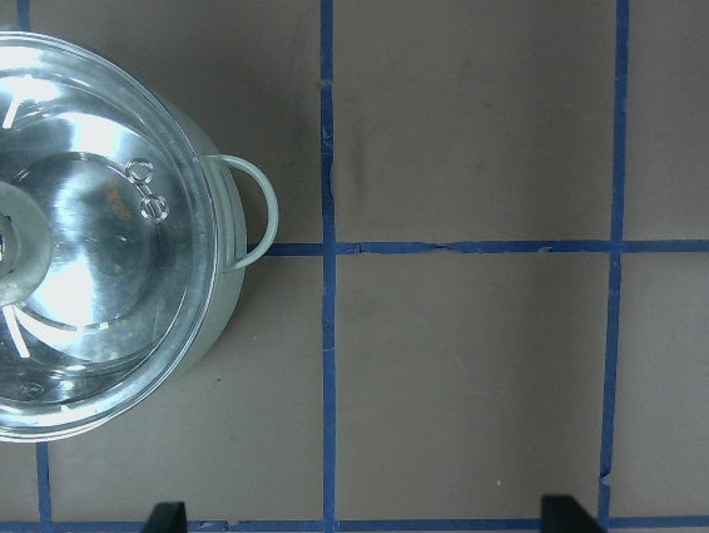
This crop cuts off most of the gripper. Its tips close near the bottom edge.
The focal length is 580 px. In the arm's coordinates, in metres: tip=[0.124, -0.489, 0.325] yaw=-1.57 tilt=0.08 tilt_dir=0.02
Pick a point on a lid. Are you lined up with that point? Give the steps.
Lid: pixel (65, 238)
Where the gripper would land: (333, 357)
Gap right in the image ≈ -0.178 m
Gap up in the image ≈ 0.095 m
Image right, in the arm's axes = (cos(yaw), sin(yaw)) = (cos(-1.57), sin(-1.57)) = (0.001, -1.000)
Image up, in the arm's axes = (-sin(yaw), cos(yaw)) = (1.000, 0.001)
Move = gap right × image right + gap up × image up = -0.178 × (0.001, -1.000) + 0.095 × (1.000, 0.001) = (0.095, 0.178) m
New position = tip + move = (0.124, -0.489) + (0.095, 0.178) = (0.219, -0.311) m
Length of the move = √(0.095² + 0.178²) = 0.202 m
Lined up (within 0.02 m)? 0.202 ≥ 0.02, so no
